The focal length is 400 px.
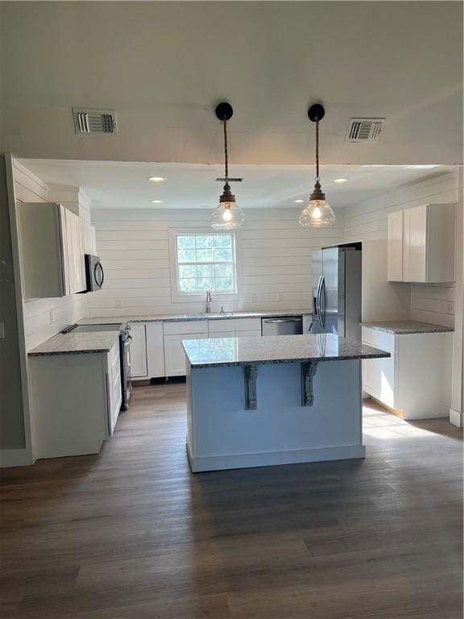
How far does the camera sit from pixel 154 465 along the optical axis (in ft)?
10.6

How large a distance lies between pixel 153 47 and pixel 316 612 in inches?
121

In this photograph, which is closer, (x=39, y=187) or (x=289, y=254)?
(x=39, y=187)

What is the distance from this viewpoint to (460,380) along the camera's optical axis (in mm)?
3887

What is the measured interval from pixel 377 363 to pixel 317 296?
122cm

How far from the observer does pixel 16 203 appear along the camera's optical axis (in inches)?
123

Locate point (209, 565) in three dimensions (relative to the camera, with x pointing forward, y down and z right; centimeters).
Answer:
(211, 133, -12)

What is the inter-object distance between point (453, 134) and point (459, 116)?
0.59 ft

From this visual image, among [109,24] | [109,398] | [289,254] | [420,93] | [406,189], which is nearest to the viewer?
[109,24]

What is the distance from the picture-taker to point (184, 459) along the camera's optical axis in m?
3.33

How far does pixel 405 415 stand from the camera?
13.4ft

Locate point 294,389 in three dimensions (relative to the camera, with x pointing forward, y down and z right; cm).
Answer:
(320, 63, 49)

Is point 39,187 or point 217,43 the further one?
point 39,187

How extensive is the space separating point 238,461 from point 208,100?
2643 mm

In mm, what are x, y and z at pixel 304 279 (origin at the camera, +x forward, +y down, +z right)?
(6473, -483, 1165)

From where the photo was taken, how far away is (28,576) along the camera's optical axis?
2.07 metres

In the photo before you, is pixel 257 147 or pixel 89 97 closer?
pixel 89 97

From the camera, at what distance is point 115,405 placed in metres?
3.95

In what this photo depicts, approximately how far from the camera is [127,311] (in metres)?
6.00

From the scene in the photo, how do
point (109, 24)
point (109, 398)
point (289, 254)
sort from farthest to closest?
point (289, 254) → point (109, 398) → point (109, 24)

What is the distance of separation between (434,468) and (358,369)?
914mm

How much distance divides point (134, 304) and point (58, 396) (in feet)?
9.06

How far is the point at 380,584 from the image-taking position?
6.40ft
